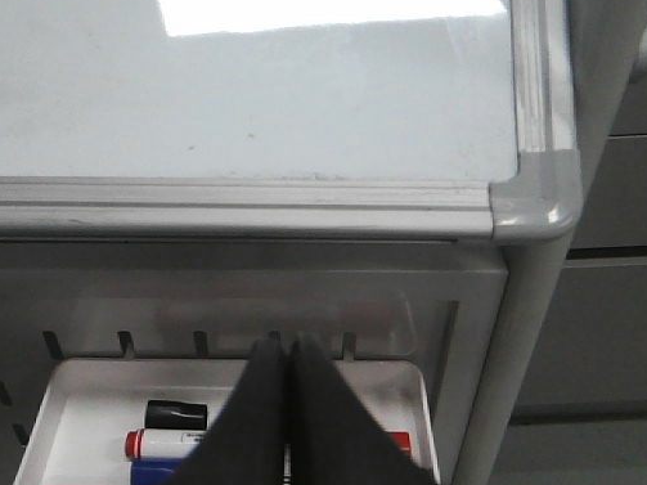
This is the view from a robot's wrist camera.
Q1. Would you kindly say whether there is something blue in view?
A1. Yes, there is.

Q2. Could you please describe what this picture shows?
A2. A white board with a silver-grey frame stands above a white tray holding marker-like items, with dark gripper fingers in front and a grey post to the right.

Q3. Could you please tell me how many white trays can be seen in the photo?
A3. There is one white tray.

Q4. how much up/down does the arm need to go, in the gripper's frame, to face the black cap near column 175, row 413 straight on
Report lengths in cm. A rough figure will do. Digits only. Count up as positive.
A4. -15

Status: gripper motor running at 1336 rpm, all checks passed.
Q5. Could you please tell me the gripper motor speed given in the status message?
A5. The gripper motor speed is 1336 rpm.

